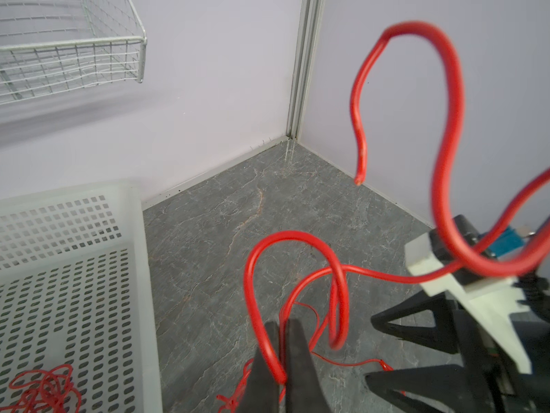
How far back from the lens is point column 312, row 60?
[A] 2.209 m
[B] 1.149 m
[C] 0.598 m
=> C
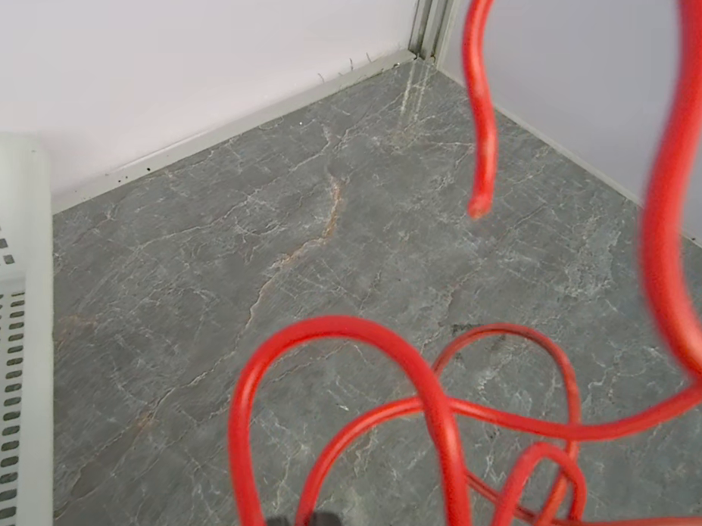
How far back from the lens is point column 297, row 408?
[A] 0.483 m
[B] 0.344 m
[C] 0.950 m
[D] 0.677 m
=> B
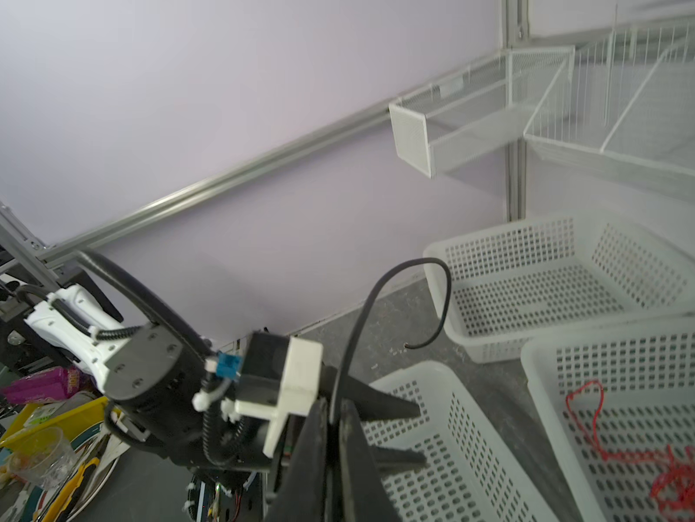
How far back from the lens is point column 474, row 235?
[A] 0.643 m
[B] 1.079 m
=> A
